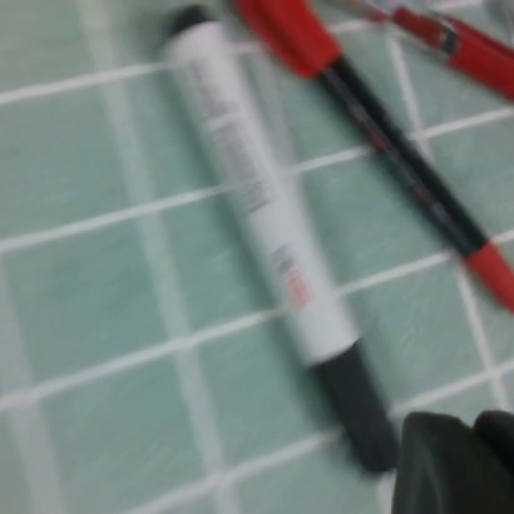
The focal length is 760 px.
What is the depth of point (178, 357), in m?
0.209
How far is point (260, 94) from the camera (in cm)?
22.9
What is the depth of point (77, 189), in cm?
20.9
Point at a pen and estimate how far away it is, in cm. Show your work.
Location: (265, 201)
Edges: (253, 254), (306, 231)
Apparent size = √((306 − 253)² + (254 − 231)²) = 58 px
Actual size ≈ 1.6 cm
Distance from the camera = focal length × actual size ÷ apparent size = 760 × 1.6 ÷ 58 = 21.0 cm
